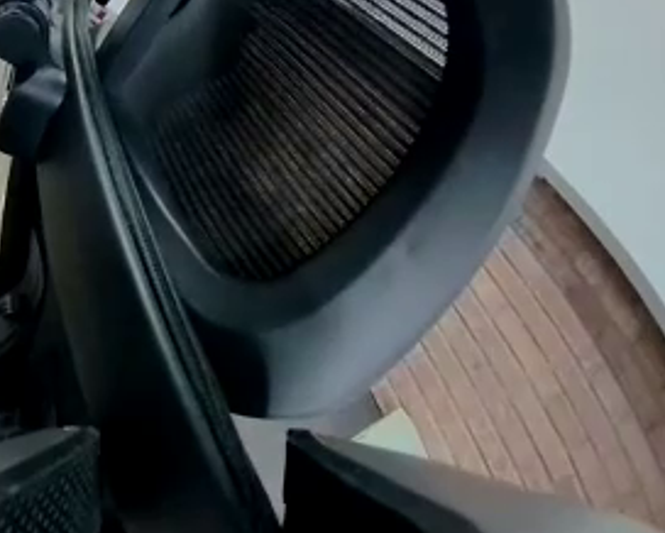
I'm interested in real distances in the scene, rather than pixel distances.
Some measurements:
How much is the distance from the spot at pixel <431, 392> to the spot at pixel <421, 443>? Roughly 137 mm in a straight line.
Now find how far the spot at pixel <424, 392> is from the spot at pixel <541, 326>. Estimated: 338 mm.
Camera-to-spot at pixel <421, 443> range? 970 mm, roughly.
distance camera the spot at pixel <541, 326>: It's roughly 935 mm from the lens.
